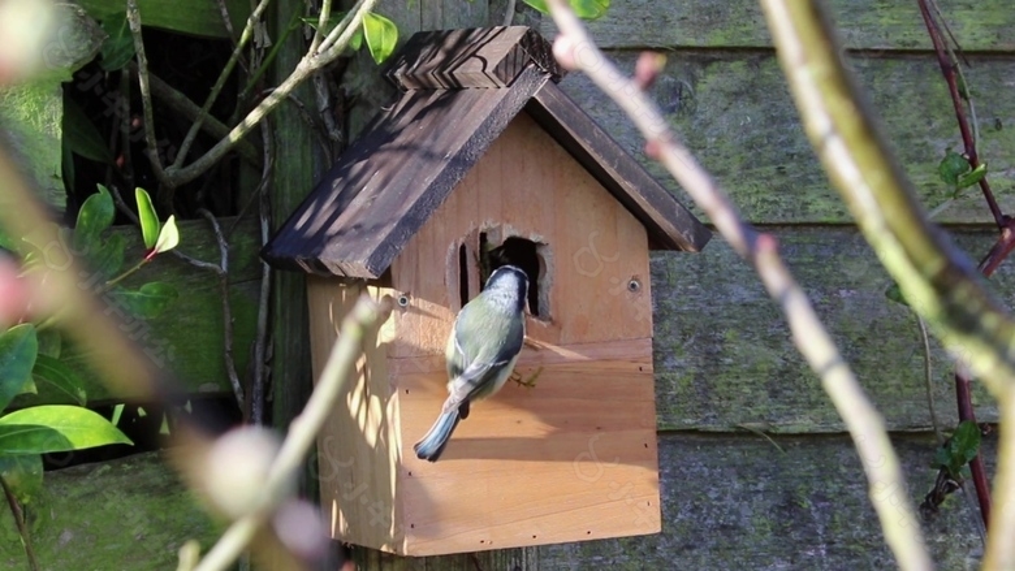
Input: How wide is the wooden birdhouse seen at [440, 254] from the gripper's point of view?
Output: About 0.200 m
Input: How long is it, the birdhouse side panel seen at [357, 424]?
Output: About 0.137 m
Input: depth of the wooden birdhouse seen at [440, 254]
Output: About 0.999 m
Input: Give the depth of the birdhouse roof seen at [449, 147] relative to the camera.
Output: About 0.985 m
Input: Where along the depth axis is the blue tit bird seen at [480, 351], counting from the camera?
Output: About 0.966 m
